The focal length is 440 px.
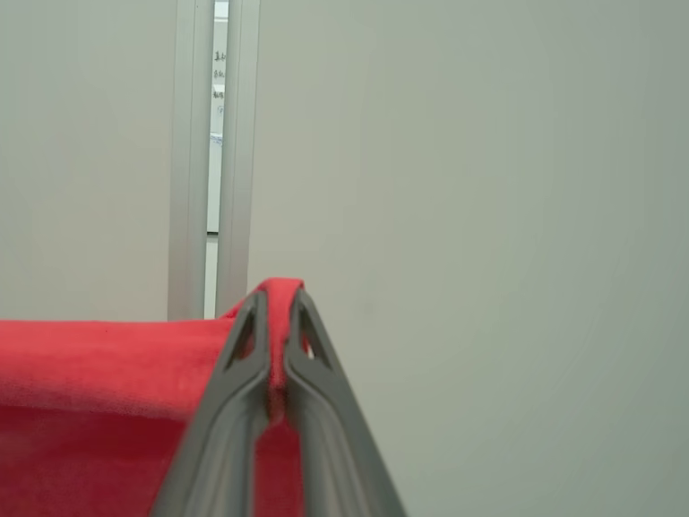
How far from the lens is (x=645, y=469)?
0.524 metres

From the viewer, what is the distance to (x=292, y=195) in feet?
1.606

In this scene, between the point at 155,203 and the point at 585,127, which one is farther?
the point at 585,127

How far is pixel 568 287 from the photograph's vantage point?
0.526 meters

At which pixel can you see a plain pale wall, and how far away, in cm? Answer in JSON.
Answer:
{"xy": [540, 216], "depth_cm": 52.6}

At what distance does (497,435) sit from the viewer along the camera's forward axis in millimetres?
502

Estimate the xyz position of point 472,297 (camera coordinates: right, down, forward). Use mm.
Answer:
(136, 42, 511)

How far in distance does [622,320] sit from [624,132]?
206mm

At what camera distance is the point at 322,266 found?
492mm

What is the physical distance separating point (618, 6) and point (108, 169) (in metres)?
0.598

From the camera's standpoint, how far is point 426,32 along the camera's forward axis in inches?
20.27

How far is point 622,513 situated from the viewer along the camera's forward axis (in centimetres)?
51.8

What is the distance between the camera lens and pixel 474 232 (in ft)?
1.691

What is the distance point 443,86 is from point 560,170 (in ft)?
0.513

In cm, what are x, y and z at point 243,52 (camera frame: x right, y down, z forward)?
(-11.2, -23.1, 48.5)

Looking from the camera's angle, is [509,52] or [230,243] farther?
[509,52]

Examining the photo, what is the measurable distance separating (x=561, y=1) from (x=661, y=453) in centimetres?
50.7

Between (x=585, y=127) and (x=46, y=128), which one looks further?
(x=585, y=127)
